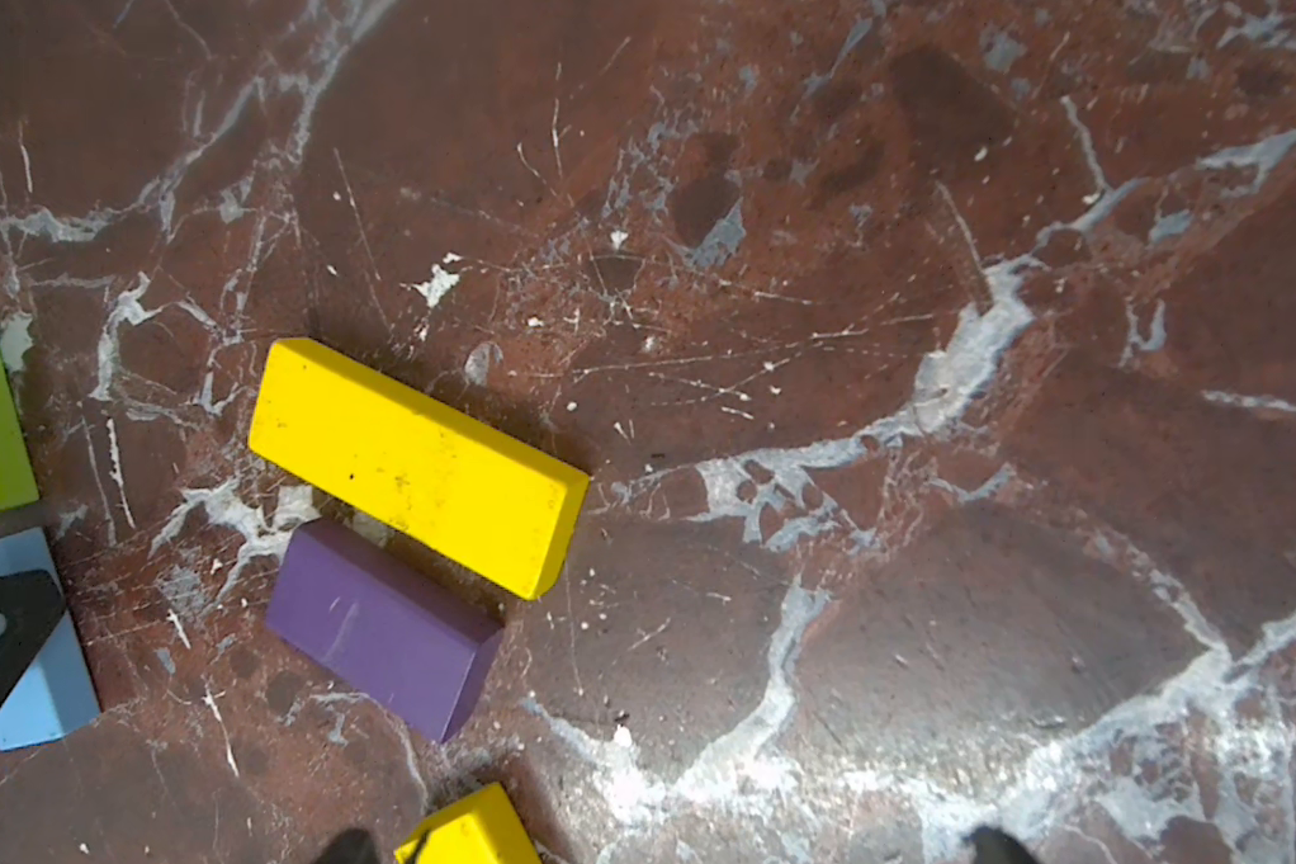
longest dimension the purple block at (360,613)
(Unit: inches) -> Looks like 2.5 inches.
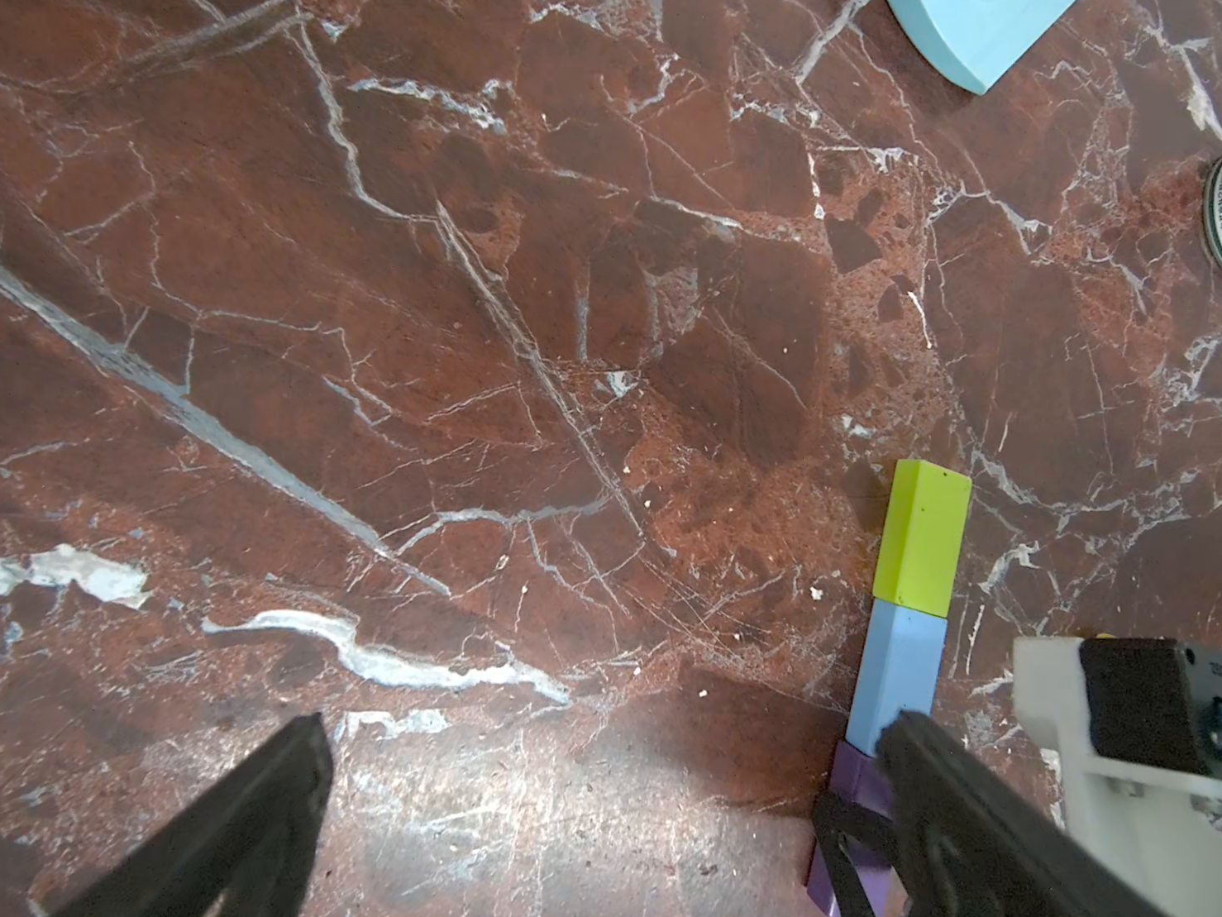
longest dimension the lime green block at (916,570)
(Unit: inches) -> Looks like 2.3 inches.
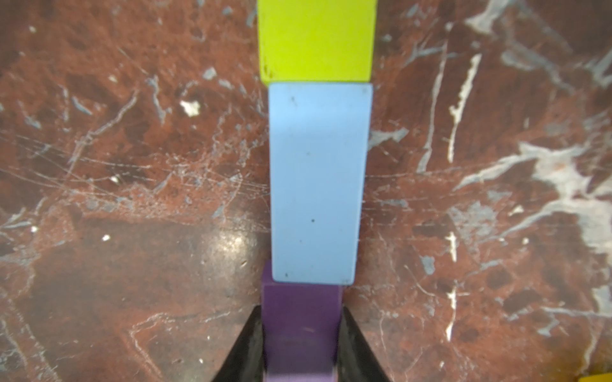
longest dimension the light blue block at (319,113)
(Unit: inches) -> Looks like 2.3 inches.
